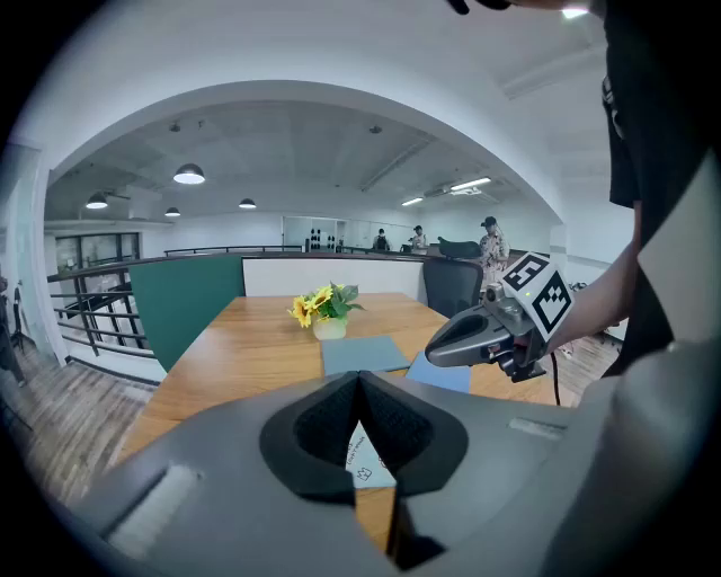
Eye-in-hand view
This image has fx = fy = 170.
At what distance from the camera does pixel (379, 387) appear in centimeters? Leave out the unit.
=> 8.6
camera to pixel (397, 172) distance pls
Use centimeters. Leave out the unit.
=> 411.0
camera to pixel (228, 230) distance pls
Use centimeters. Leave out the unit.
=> 428.5
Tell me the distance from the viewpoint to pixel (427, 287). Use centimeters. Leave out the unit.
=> 111.4
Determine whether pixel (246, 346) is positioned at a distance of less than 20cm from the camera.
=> nope
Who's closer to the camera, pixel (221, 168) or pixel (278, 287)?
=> pixel (278, 287)
